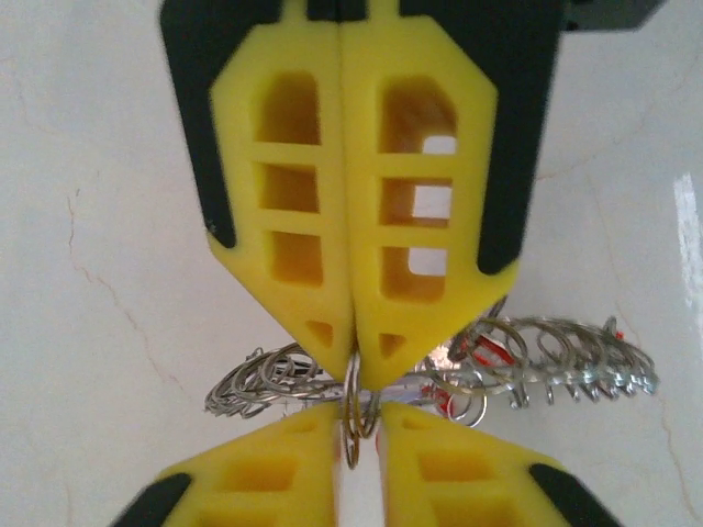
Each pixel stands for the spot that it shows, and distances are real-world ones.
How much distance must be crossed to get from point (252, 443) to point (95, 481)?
0.949 feet

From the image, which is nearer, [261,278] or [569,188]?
[261,278]

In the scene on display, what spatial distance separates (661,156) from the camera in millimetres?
223

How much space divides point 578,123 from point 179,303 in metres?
0.276

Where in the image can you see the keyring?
(571, 357)

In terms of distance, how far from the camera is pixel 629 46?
0.796 ft

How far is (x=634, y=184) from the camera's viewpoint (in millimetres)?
224

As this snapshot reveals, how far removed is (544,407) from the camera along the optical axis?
212mm

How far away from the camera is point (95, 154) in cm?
36.8

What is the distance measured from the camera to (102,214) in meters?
0.347

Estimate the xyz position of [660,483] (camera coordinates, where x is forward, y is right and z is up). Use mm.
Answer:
(190, 137, -98)

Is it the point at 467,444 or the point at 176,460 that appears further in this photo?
the point at 176,460

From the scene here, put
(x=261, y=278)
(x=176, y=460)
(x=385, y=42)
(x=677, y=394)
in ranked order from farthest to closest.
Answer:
(x=176, y=460)
(x=677, y=394)
(x=261, y=278)
(x=385, y=42)

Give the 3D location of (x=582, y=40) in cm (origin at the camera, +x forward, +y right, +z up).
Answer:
(25.3, 13.6, 13.2)

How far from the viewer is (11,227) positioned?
0.380 meters

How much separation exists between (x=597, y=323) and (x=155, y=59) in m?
0.393

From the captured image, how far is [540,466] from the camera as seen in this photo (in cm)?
6.3

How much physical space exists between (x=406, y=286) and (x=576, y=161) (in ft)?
0.677
